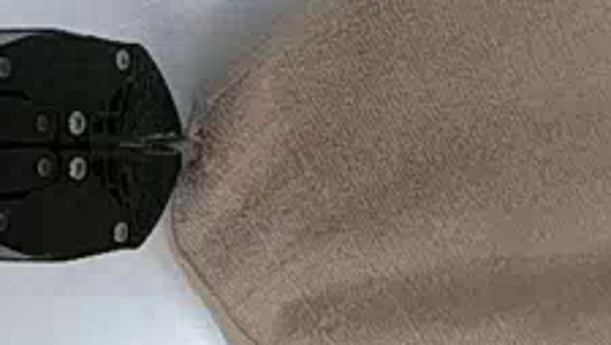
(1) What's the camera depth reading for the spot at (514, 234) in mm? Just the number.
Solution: 242
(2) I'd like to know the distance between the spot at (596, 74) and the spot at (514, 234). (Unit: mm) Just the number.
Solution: 74
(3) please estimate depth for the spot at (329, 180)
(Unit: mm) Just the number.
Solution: 231
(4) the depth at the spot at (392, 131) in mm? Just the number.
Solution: 226
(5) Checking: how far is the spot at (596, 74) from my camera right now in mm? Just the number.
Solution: 221
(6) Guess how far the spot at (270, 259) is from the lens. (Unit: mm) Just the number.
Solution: 239
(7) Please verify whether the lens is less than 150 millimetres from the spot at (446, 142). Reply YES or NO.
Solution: NO
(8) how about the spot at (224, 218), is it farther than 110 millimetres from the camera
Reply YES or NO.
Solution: YES
